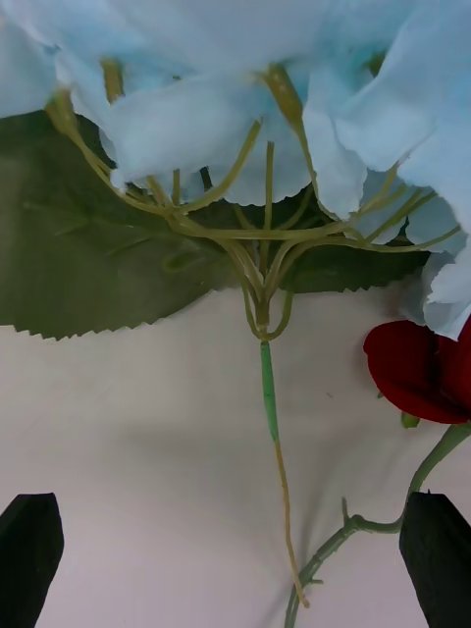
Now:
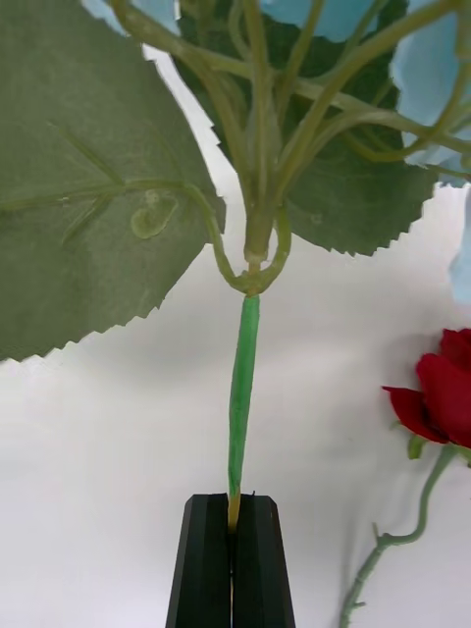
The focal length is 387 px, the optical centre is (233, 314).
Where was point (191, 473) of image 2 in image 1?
[103, 425]
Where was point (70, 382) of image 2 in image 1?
out of view
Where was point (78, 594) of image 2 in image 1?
out of view
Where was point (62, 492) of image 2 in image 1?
out of view
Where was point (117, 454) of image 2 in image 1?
out of view
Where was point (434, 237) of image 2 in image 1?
out of view
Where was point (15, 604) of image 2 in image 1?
out of view
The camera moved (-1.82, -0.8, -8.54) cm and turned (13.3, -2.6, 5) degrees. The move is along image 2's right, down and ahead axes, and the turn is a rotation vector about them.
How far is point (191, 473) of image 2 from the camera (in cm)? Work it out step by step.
Same point in image 1: (103, 425)
Lens distortion: small
Corrected for the turn = (103, 425) rotated by (-13.3, 2.6, -5) degrees = (125, 540)
Disparity in y = 540 - 473 = 67 px
Pixels from centre = 540 - 314 = 226 px
Depth = (focal length * move down - pixels from centre * move ahead) / disparity = (387 * (-0.8) - 226 * (-8.54)) / 67 = (-309.6 - (-1930.04)) / 67 = 1620.44 / 67 = 24.2 cm
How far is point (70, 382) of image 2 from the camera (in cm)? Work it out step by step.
Same point in image 1: out of view, so can't triangulate
Depth by eye ~ 22.8 cm
